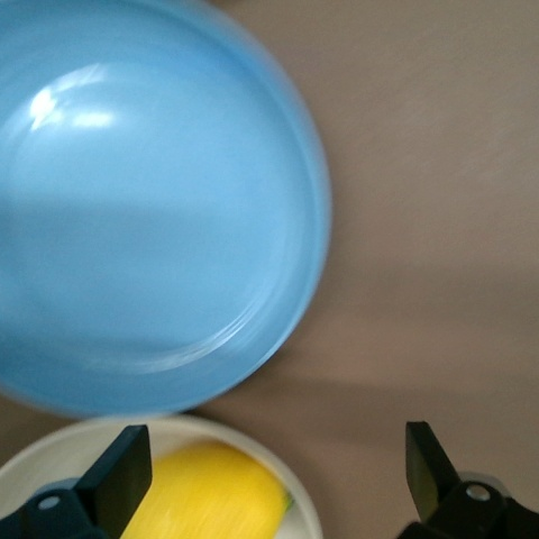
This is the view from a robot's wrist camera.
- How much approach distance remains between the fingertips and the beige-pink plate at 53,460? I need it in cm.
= 7.7
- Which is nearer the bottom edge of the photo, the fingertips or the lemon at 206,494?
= the lemon at 206,494
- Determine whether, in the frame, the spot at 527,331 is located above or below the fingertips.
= above
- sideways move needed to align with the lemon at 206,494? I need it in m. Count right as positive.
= -0.037
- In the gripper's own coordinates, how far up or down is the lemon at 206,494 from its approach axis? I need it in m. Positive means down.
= 0.049
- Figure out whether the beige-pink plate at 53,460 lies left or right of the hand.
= left
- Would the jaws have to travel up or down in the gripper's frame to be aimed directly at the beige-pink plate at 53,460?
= down
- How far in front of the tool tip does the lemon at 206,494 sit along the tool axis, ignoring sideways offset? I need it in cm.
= 3.3
